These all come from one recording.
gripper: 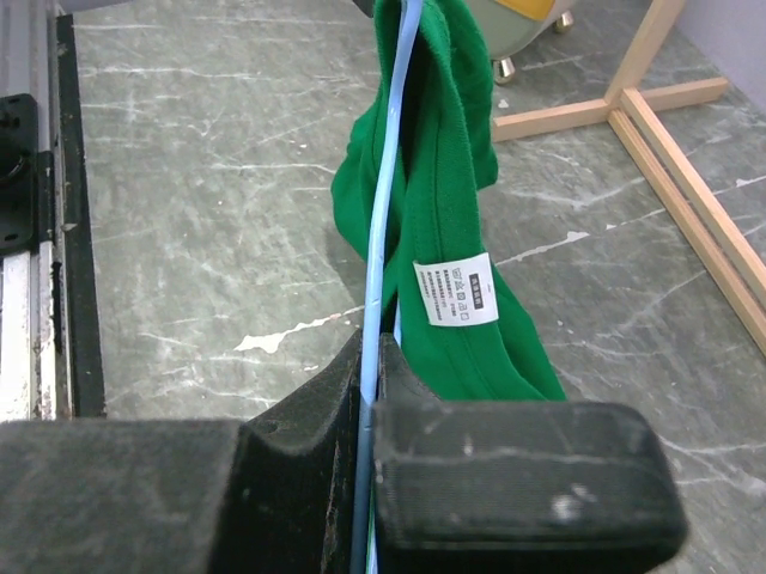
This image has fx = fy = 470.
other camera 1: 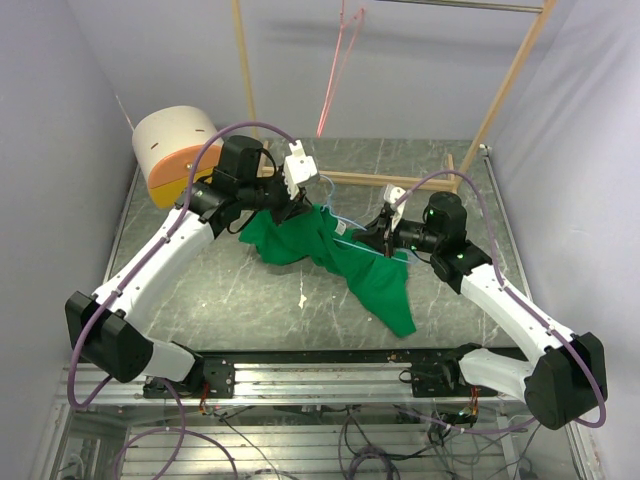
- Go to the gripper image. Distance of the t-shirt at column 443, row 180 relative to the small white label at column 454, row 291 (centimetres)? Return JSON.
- {"answer_cm": 4.8}
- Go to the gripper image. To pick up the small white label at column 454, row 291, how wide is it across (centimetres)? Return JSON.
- {"answer_cm": 3.0}
